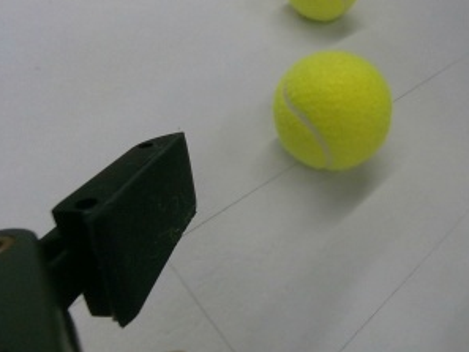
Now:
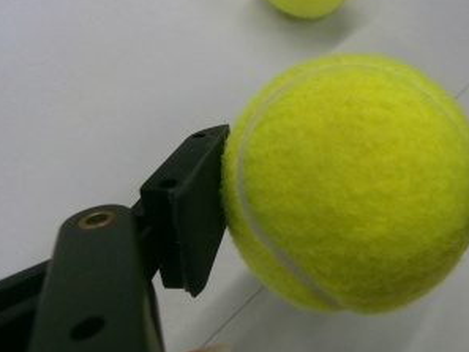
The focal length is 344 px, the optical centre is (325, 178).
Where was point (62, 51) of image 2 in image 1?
[146, 30]
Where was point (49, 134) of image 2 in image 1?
[137, 77]
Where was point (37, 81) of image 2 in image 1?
[129, 46]
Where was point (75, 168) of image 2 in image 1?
[153, 97]
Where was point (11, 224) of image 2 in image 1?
[112, 125]
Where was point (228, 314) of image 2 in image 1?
[251, 189]
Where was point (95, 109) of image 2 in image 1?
[167, 65]
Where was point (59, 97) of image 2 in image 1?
[143, 56]
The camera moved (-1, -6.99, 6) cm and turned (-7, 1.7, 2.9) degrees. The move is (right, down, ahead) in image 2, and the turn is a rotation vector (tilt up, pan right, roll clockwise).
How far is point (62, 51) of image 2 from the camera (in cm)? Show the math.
Match in image 1: (146, 30)
Lens distortion: small
Corrected for the turn = (146, 30) rotated by (7, -1.7, -2.9) degrees = (112, -15)
Disparity in y = -15 − 51 = -66 px
Pixels from centre = -15 − 178 = -193 px
Depth = (focal length × move down − pixels from centre × move ahead) / disparity = (344 × (-6.99) − (-193) × 6) / (-66) = (-2404.56 − (-1158)) / (-66) = -1246.56 / (-66) = 18.9 cm
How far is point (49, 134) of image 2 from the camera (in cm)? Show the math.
Match in image 1: (137, 77)
Lens distortion: small
Corrected for the turn = (137, 77) rotated by (7, -1.7, -2.9) degrees = (109, 38)
Disparity in y = 38 − 134 = -96 px
Pixels from centre = 38 − 178 = -140 px
Depth = (focal length × move down − pixels from centre × move ahead) / disparity = (344 × (-6.99) − (-140) × 6) / (-96) = (-2404.56 − (-840)) / (-96) = -1564.56 / (-96) = 16.3 cm
